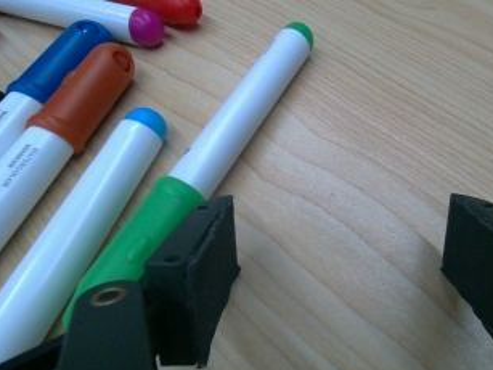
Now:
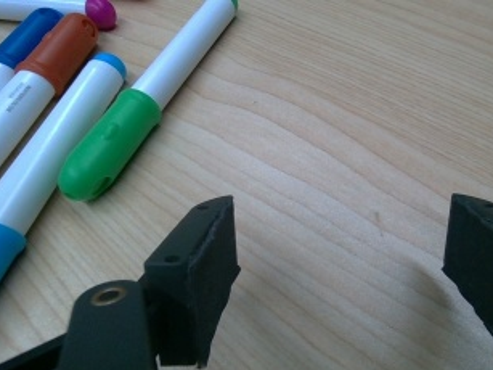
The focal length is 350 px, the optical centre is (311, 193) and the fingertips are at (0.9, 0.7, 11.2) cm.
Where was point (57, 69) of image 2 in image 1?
[77, 124]
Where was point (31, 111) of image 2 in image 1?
[39, 180]
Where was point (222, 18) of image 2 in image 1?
[293, 63]
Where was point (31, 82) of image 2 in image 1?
[40, 144]
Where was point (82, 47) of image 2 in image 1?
[113, 89]
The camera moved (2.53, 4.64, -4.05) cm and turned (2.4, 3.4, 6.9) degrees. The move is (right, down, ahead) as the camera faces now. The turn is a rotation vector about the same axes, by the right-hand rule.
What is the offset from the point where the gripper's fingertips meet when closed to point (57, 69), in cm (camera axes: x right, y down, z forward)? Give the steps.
Same point in image 1: (77, 124)
Lens distortion: small
Corrected for the turn = (77, 124) rotated by (-2.4, -3.4, -6.9) degrees = (41, 167)
Parallax in y = 167 - 69 = 98 px
Pixels from centre = 167 - 193 = -26 px
Depth = (focal length * move down - pixels from centre * move ahead) / parallax = (350 * 4.64 - (-26) * (-4.05)) / 98 = (1624 - 105.3) / 98 = 1518.7 / 98 = 15.5 cm
Right of the camera ≈ -11.4 cm
Down from the camera ≈ -5.5 cm
From the fingertips = (right, down, depth) - fingertips = (-11.4, -5.5, 15.5) - (0.9, 0.7, 11.2) = (-12.3, -6.2, 4.3) cm
Would closing now pinch that exact spot? no
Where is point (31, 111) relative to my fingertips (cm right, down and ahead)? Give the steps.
Same point in image 1: (39, 180)
Lens distortion: small
Corrected for the turn = (39, 180) rotated by (-2.4, -3.4, -6.9) degrees = (5, 230)
Parallax in y = 230 - 111 = 119 px
Pixels from centre = 230 - 193 = 37 px
Depth = (focal length * move down - pixels from centre * move ahead) / parallax = (350 * 4.64 - 37 * (-4.05)) / 119 = (1624 - (-149.85)) / 119 = 1773.85 / 119 = 14.9 cm
Right of the camera = (x - centre x) * depth / focal length = (31 - 311) * 14.9 / 350 = -11.9 cm
Down from the camera = (y - centre y) * depth / focal length = (111 - 193) * 14.9 / 350 = -3.5 cm
From the fingertips = (right, down, depth) - fingertips = (-11.9, -3.5, 14.9) - (0.9, 0.7, 11.2) = (-12.8, -4.2, 3.7) cm
Would closing now pinch that exact spot? no
